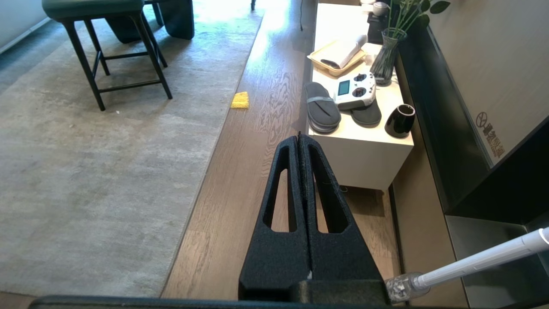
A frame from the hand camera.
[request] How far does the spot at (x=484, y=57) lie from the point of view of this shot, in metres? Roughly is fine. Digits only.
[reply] 0.81
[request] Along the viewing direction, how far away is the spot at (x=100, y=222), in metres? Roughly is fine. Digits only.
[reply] 1.19
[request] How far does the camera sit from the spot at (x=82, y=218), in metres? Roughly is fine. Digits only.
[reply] 1.21
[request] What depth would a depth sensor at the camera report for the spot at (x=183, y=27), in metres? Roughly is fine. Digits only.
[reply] 2.11
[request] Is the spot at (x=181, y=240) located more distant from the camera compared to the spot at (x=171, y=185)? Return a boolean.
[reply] false
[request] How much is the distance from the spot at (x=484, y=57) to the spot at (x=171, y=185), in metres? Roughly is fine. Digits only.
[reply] 1.31
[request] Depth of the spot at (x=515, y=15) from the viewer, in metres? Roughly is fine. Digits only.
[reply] 0.72
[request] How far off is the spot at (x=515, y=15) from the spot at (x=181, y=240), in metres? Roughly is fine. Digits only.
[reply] 1.33
